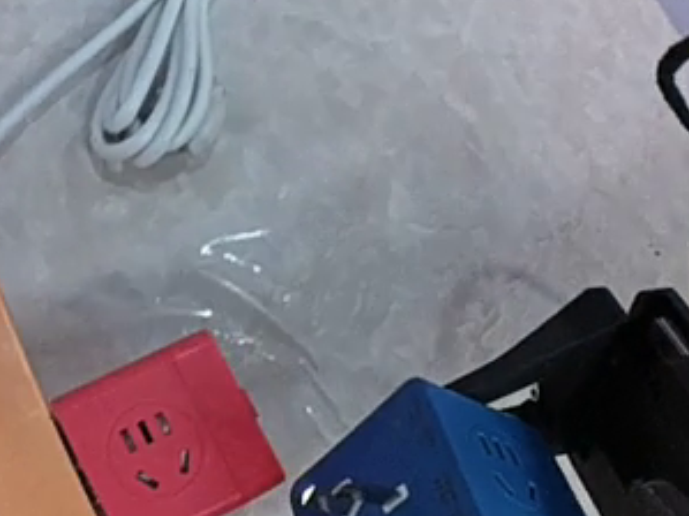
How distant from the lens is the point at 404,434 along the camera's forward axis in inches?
8.38

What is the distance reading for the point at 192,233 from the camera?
1.182 feet

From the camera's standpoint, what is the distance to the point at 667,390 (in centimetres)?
23.4

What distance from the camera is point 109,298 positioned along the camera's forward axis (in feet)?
1.083

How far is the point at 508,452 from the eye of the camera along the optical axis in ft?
0.721

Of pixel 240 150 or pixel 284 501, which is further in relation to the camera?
pixel 240 150

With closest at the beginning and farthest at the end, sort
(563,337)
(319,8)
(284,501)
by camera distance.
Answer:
(563,337), (284,501), (319,8)

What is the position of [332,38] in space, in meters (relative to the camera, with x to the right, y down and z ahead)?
(-0.006, -0.124, 0.449)

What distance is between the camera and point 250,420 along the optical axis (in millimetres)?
265

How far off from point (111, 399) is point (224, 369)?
3.8cm

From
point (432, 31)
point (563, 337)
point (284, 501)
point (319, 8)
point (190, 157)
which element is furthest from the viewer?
point (432, 31)

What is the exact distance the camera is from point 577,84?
0.552 meters

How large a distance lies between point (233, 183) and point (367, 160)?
0.264 ft

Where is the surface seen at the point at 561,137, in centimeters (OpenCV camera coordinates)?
(14.3, -7.7, 52.0)

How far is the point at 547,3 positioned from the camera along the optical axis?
1.884 feet

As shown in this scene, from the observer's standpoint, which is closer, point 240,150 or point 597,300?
point 597,300

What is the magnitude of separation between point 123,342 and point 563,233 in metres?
0.279

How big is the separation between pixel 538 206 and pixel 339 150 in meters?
0.136

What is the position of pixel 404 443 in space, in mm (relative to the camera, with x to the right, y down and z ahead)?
(16, 49, 212)

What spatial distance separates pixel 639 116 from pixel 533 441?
16.29 inches

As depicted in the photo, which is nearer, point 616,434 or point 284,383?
point 616,434

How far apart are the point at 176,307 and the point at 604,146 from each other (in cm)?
33.3

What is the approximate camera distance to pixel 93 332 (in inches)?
12.65
